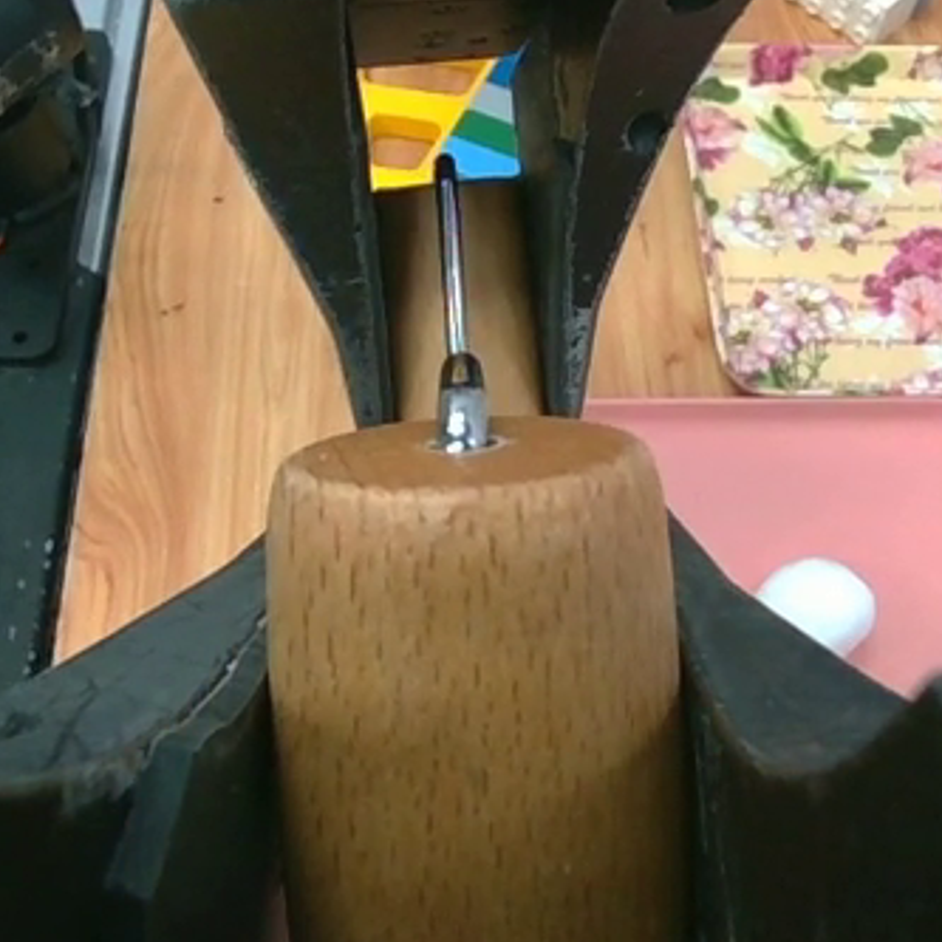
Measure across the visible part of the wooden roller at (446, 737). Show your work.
True size ≈ 2.9 cm
Edges: (278, 746), (679, 726)
Apparent size = √((679 − 278)² + (746 − 726)²) = 401 px
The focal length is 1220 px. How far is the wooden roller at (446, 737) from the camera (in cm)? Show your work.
Depth = focal length × true size / apparent size = 1220 × 2.9 / 401 = 8.8 cm
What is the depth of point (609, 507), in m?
0.088
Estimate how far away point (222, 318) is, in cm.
55.0
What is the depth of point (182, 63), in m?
0.631
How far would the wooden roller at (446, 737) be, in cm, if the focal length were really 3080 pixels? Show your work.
Depth = focal length × true size / apparent size = 3080 × 2.9 / 401 = 22.3 cm
